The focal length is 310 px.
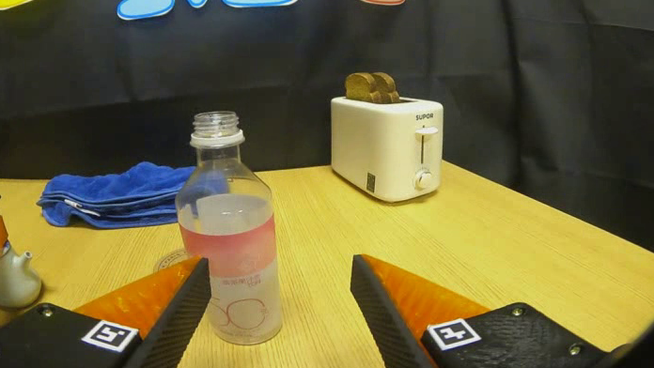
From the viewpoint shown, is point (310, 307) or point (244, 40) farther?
point (244, 40)

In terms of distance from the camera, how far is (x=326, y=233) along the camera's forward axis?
0.386 m

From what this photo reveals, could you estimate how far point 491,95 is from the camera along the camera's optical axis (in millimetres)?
672

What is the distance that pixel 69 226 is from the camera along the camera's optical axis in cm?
33.0

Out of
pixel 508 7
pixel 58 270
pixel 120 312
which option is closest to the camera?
pixel 120 312

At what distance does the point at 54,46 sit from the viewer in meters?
0.369

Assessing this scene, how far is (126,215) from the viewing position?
0.363m

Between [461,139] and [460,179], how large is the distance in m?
0.219

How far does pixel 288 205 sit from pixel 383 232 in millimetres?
164

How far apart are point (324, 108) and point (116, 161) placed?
0.465 m

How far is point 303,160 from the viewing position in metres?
0.636

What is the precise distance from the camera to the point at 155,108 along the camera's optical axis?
0.501 metres

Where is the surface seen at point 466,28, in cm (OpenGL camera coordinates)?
(36.8, 41.1, -60.0)

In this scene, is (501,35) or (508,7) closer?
(508,7)

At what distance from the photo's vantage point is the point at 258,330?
19.8 cm

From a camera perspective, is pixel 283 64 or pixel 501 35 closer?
pixel 283 64

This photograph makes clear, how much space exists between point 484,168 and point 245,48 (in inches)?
26.72

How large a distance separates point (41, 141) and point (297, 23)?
646 mm

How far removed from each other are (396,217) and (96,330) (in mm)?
389

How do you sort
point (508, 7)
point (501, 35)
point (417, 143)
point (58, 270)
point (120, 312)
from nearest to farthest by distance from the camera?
point (120, 312) → point (58, 270) → point (417, 143) → point (508, 7) → point (501, 35)

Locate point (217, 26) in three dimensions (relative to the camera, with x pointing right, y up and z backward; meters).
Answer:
(-0.203, 0.335, -0.470)

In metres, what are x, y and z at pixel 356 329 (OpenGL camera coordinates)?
(0.029, -0.138, -0.224)

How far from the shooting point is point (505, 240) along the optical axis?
1.067 feet
